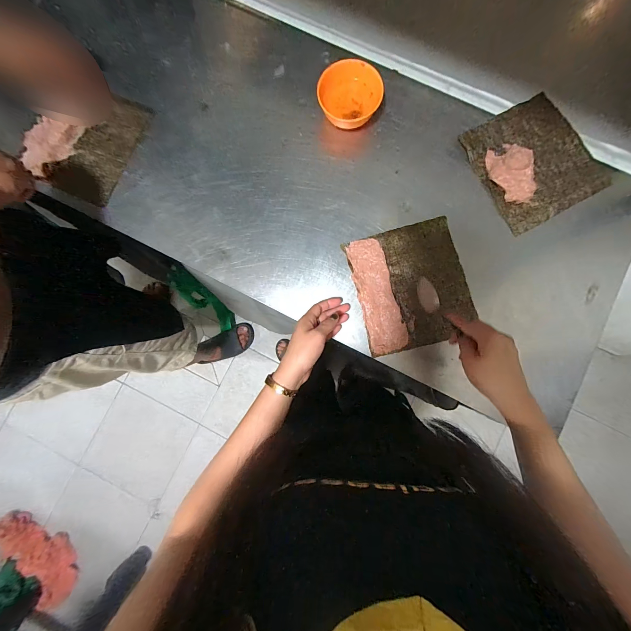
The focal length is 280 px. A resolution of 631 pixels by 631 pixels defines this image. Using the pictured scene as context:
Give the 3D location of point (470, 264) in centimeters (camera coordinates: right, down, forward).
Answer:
(26.3, -8.7, 48.3)

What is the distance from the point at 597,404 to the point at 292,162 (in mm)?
1934

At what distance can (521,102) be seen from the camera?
50.4 cm

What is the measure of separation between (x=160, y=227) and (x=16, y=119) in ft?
1.619

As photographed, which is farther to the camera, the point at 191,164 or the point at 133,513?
the point at 133,513

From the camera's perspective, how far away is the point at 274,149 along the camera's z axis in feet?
1.697

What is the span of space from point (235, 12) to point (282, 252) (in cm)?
46.6

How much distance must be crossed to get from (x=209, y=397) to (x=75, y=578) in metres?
0.919

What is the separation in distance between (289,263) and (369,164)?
0.226 metres

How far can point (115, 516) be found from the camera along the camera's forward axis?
3.992 ft

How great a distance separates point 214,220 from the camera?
50.0cm

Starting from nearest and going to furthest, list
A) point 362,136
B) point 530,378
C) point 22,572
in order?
1. point 530,378
2. point 362,136
3. point 22,572

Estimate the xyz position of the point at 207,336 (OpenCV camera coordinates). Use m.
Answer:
(-0.493, 0.093, 1.298)

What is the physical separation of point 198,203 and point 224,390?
959 mm

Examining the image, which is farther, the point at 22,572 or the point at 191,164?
the point at 22,572

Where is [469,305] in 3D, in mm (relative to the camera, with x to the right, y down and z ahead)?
(255, -17, 473)

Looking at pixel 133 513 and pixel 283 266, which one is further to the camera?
pixel 133 513

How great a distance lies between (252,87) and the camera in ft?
1.711

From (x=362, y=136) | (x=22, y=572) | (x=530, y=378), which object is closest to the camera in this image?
(x=530, y=378)

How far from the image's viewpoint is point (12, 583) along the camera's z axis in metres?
1.156

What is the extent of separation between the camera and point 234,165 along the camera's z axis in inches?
20.26

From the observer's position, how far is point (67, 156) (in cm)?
50.1

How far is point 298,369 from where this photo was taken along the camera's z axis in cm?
37.6
